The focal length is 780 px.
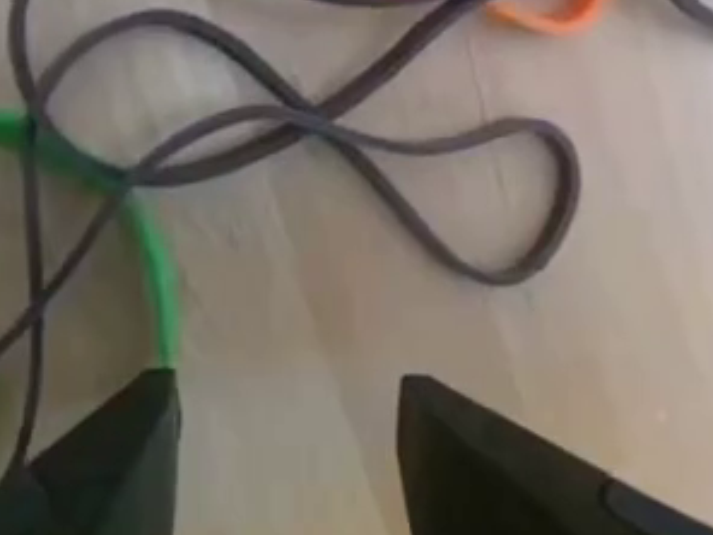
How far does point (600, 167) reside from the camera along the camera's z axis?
5.42 inches

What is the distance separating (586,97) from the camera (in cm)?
13.4

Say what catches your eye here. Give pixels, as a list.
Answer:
- long dark brown band (316, 116)

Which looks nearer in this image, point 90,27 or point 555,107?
point 90,27

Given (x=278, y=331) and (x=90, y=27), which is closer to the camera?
(x=90, y=27)

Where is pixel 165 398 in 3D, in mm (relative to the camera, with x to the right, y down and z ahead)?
(-23, 16, 92)

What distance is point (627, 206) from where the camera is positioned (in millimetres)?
141

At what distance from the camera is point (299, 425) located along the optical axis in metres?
0.126

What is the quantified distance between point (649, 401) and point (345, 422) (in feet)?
0.194

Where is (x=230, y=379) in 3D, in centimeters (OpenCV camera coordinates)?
(-2.0, 1.7, 11.9)

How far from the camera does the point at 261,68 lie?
0.360ft

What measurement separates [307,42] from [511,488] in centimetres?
6.7

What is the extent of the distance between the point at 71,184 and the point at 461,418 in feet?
0.194

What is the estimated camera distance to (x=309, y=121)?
0.374 feet

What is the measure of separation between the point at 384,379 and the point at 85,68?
0.067 meters

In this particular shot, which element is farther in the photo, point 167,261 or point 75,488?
point 167,261

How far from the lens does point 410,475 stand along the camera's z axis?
10.2cm

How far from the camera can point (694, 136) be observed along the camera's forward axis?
144mm
